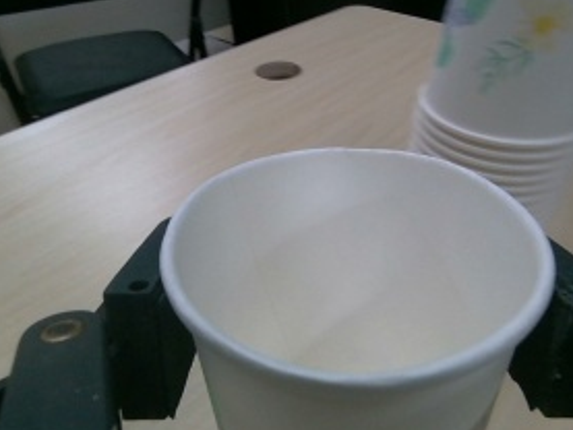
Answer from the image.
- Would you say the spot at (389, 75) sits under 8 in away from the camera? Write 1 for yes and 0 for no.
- 0
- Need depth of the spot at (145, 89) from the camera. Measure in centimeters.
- The spot at (145, 89) sits about 44.1 cm away.
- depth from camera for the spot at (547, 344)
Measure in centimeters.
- Looks like 7.2 cm.
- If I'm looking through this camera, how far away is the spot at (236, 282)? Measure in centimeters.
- 9.2 cm from the camera.
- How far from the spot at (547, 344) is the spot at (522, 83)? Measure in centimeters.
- 11.7 cm
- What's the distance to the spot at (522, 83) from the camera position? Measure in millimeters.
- Roughly 158 mm from the viewpoint.
